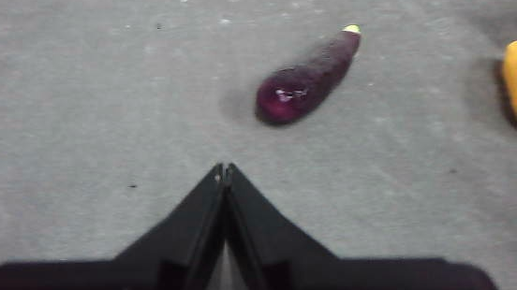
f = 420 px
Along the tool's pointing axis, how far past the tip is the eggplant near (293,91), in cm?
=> 17.9
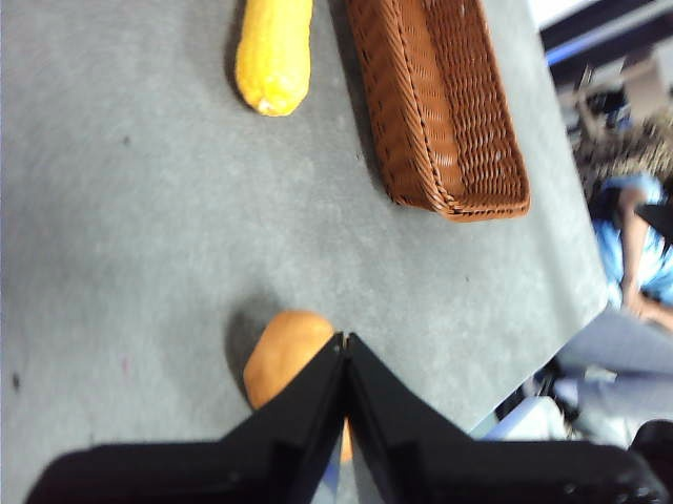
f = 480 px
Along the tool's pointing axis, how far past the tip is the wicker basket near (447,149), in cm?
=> 37.5
